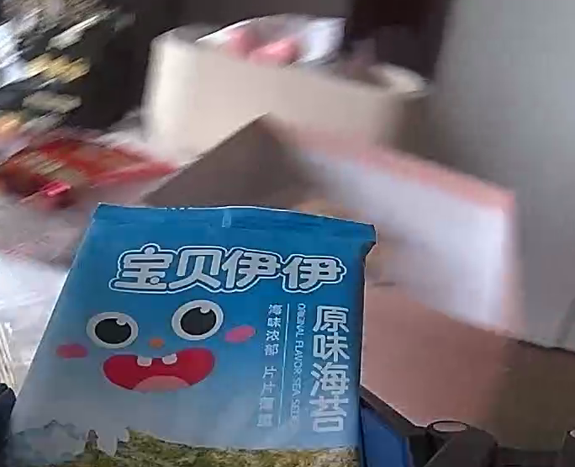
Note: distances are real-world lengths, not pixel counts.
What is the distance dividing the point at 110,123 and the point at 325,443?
1.667 feet

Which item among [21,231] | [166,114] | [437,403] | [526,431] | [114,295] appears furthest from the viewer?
[526,431]

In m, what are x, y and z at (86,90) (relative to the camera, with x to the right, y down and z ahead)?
(-0.181, -0.132, 0.545)

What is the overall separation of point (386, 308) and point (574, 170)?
1074 millimetres

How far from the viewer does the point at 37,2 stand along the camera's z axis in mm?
533

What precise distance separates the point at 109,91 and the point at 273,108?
15.7 centimetres

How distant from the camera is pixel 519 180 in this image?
1.226 metres

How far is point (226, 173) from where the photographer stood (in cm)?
41.1

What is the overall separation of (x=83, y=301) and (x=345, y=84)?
39.2 cm

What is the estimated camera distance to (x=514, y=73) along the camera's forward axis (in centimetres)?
114.1

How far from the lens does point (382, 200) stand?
46.2cm

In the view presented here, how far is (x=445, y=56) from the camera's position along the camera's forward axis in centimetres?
116.3

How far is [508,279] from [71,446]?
28.3 centimetres

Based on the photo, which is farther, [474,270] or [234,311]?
[474,270]

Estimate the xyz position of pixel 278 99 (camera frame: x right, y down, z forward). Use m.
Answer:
(-0.005, -0.108, 0.504)

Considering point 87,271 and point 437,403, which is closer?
point 87,271

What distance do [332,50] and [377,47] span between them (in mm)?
868

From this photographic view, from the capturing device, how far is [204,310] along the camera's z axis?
133mm

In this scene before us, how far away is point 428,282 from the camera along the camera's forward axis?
43.1 centimetres

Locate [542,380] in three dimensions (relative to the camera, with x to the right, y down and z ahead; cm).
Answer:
(56.7, 31.1, 127.5)

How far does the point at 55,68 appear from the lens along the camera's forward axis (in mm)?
545

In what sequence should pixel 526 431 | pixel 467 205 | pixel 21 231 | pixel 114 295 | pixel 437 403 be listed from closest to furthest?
pixel 114 295 → pixel 437 403 → pixel 21 231 → pixel 467 205 → pixel 526 431
